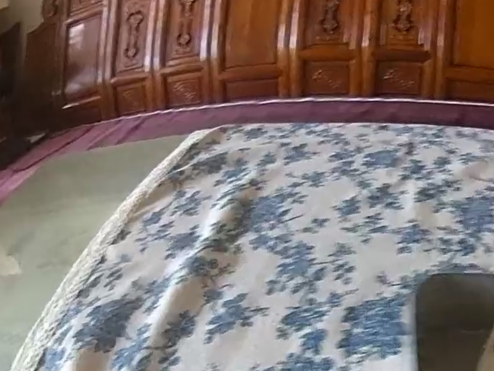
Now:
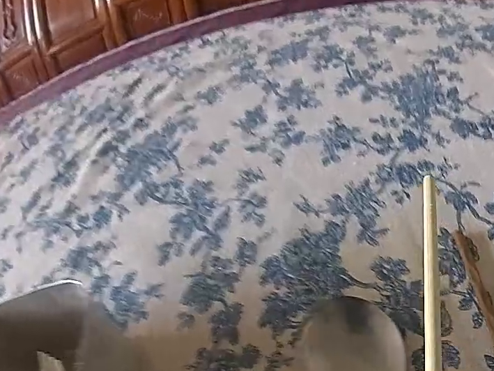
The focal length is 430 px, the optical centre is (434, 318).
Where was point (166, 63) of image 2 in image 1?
[433, 140]
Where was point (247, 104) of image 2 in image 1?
out of view
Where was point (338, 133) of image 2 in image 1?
out of view
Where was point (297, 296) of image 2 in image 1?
out of view
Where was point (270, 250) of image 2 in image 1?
out of view
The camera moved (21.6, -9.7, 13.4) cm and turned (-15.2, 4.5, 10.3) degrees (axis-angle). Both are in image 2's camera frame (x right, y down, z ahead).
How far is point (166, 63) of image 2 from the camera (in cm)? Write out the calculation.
Same point in image 1: (433, 140)
Lens distortion: too large to triangulate
Estimated depth ≈ 37.4 cm
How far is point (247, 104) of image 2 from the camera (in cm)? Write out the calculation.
Same point in image 1: out of view, so can't triangulate
Estimated depth ≈ 30.6 cm
